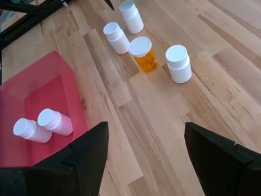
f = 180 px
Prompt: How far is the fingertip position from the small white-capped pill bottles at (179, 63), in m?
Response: 0.210

